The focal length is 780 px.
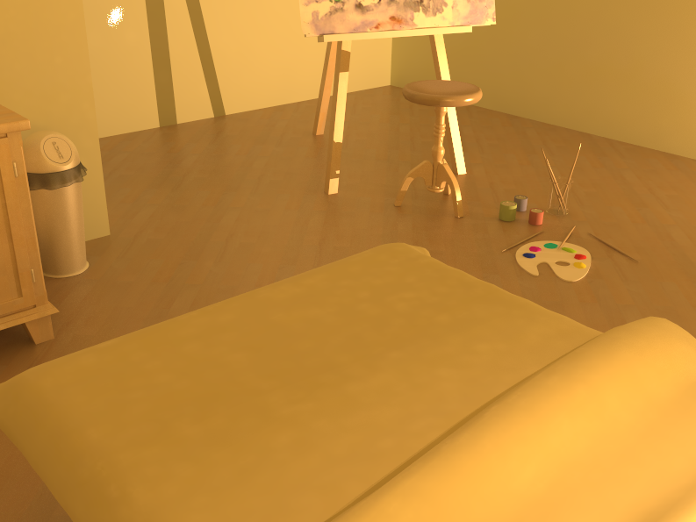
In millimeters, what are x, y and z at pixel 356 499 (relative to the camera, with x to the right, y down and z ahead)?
(14, 380, 1240)

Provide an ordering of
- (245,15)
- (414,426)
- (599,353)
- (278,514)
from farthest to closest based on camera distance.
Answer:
(245,15)
(599,353)
(414,426)
(278,514)

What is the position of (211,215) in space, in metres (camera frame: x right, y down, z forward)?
(-0.62, -0.21, 3.49)

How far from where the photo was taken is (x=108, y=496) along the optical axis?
1254 millimetres

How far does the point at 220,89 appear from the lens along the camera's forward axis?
5023 millimetres

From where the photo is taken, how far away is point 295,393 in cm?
150

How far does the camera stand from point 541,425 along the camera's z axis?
1.34 meters

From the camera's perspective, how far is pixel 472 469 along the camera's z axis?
1.23 meters

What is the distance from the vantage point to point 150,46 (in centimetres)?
460

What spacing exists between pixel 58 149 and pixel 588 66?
3.27 m

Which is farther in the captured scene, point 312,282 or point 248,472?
point 312,282

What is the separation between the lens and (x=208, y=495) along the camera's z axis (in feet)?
4.06

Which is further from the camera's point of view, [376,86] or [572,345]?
[376,86]

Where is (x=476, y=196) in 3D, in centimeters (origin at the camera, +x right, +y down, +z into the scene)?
(62, -31, 376)

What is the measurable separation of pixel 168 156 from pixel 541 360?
10.1 ft

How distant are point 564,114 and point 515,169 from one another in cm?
101

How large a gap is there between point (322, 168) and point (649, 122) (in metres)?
1.94

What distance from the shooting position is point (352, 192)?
3.79 meters

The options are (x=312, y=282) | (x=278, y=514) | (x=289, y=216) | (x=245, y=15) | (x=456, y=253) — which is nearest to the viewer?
(x=278, y=514)

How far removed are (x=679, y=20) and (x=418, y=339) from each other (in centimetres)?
336

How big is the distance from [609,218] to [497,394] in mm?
2251

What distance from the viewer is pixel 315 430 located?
1.40m

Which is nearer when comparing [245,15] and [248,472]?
[248,472]
